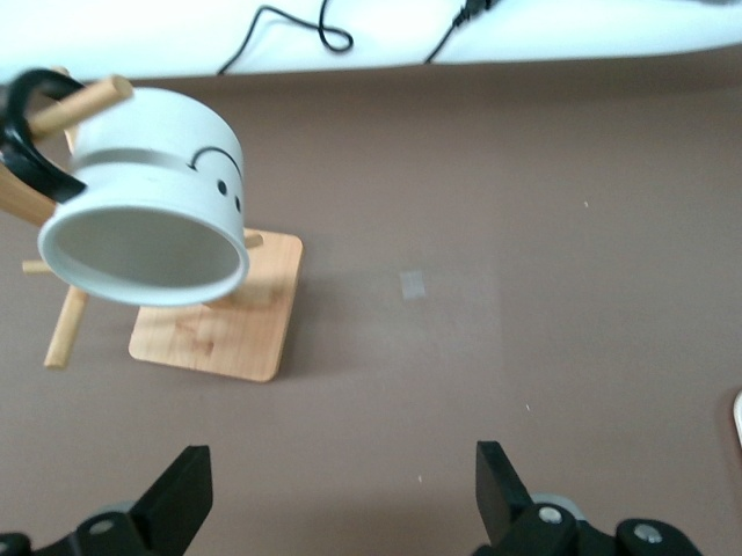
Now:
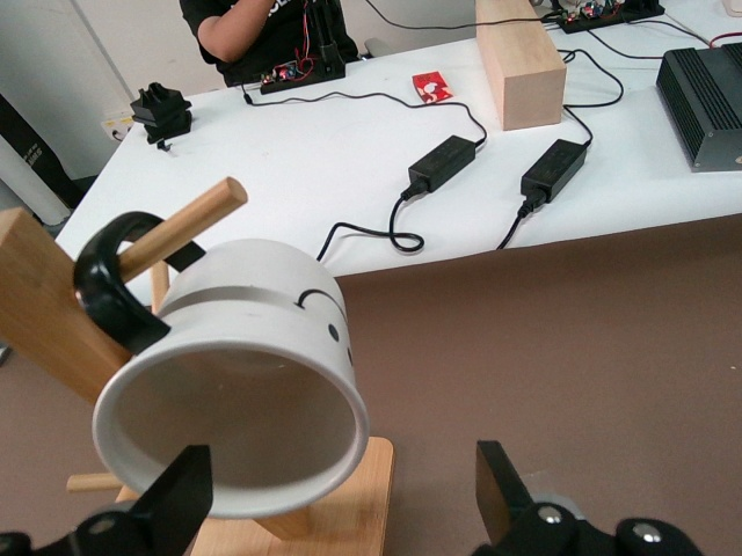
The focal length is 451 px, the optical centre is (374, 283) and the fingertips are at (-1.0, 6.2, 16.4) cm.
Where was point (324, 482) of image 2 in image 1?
[221, 287]
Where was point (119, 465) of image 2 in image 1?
[66, 274]
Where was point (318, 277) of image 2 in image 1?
[212, 131]
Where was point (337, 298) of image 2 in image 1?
[231, 148]
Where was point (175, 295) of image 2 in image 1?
[85, 148]
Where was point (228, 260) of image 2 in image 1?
[130, 117]
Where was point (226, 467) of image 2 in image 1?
[152, 272]
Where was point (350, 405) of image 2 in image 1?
[234, 247]
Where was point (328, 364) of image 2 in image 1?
[214, 220]
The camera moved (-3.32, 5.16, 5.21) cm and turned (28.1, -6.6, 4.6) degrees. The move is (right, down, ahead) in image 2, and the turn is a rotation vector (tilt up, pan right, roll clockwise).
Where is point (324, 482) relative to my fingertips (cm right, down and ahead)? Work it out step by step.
Same point in image 1: (221, 287)
Lens distortion: small
Without the rotation = (221, 287) rotated by (-28.1, 6.6, -4.6) degrees = (271, 537)
Disparity in y = 537 − 482 = 55 px
Pixels from centre = 537 − 283 = 254 px
Depth = (focal length × move down − pixels from centre × move ahead) ÷ disparity = (451 × 5.16 − 254 × 5.21) ÷ 55 = (2327.16 − 1323.34) ÷ 55 = 1003.82 ÷ 55 = 18.3 cm
Right of the camera = (x − centre x) × depth ÷ focal length = (324 − 374) × 18.3 ÷ 451 = -2.0 cm
Down from the camera = (y − centre y) × depth ÷ focal length = (482 − 283) × 18.3 ÷ 451 = 8.1 cm
From the fingertips = (right, down, depth) − fingertips = (-2.0, 8.1, 18.3) − (-1.0, 6.2, 16.4) = (-1.0, 1.9, 1.9) cm
Between the fingers? no
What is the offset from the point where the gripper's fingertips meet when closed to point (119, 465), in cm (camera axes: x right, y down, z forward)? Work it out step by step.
Same point in image 1: (66, 274)
Lens distortion: small
Without the rotation = (66, 274) rotated by (-28.1, 6.6, -4.6) degrees = (113, 530)
Disparity in y = 530 − 465 = 65 px
Pixels from centre = 530 − 283 = 247 px
Depth = (focal length × move down − pixels from centre × move ahead) ÷ disparity = (451 × 5.16 − 247 × 5.21) ÷ 65 = (2327.16 − 1286.87) ÷ 65 = 1040.29 ÷ 65 = 16.0 cm
Right of the camera ≈ -9.2 cm
Down from the camera ≈ 6.5 cm
From the fingertips = (right, down, depth) − fingertips = (-9.2, 6.5, 16.0) − (-1.0, 6.2, 16.4) = (-8.2, 0.3, -0.4) cm
Between the fingers? no
